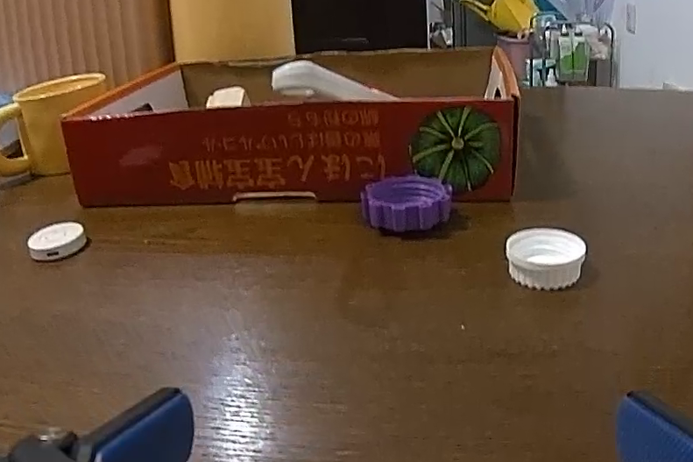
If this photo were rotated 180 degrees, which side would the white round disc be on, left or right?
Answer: right
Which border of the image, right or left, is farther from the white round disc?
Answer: right
